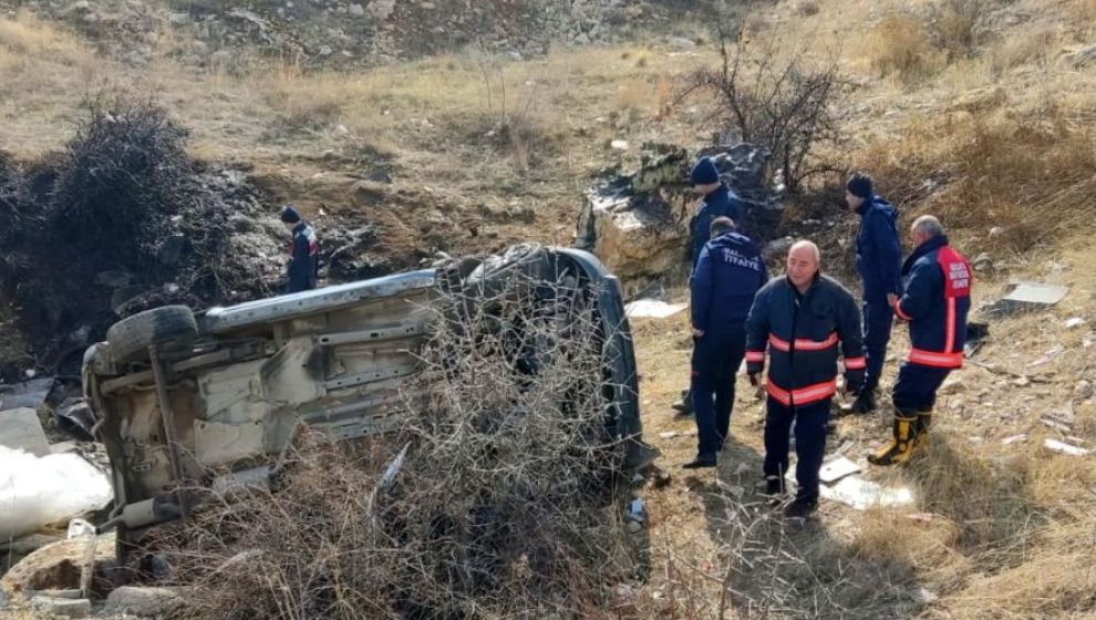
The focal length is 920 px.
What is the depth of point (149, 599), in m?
4.059
